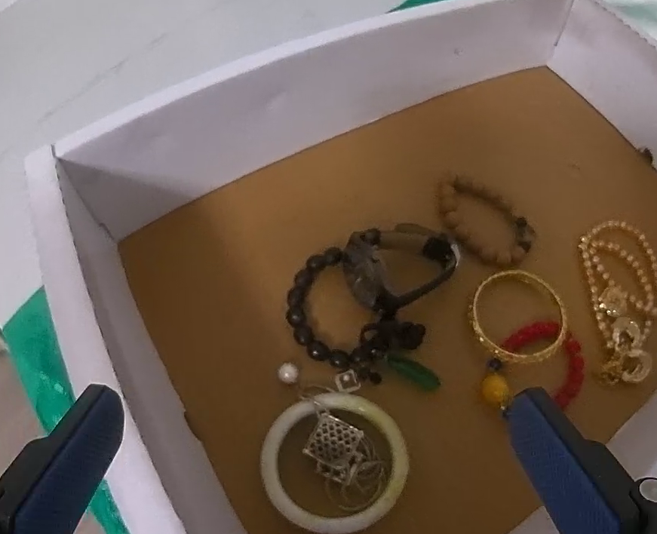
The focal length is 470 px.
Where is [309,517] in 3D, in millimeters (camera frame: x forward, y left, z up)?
(200, 8, -119)

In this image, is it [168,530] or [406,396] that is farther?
[406,396]

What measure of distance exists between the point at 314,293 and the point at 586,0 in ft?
1.19

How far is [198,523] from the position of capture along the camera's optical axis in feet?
0.44

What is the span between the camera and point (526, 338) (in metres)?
0.26

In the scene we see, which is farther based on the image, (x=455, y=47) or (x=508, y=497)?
(x=455, y=47)

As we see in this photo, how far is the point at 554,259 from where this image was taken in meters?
0.29

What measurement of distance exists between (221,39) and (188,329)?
319 millimetres

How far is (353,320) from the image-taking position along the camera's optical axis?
0.26 m

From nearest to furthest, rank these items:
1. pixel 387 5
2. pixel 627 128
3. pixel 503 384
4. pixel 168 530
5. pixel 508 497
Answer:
pixel 168 530
pixel 508 497
pixel 503 384
pixel 627 128
pixel 387 5

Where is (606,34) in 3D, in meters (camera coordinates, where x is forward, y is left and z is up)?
(0.334, -0.255, 0.210)

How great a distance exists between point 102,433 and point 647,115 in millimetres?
452

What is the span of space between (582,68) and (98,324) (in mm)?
450

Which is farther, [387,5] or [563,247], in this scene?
[387,5]

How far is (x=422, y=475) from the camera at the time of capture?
0.22 meters

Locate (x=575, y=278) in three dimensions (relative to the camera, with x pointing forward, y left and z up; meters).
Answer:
(0.284, -0.165, -0.008)

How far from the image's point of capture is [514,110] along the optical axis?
0.37 metres

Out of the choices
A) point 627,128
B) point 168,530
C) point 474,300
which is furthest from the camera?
point 627,128

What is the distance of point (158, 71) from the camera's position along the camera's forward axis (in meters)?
0.40

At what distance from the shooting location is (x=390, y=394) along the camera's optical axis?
0.795 ft

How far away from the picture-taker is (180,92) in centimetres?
22.8

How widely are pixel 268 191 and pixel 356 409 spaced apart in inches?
5.99

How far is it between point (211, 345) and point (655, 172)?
0.40 metres
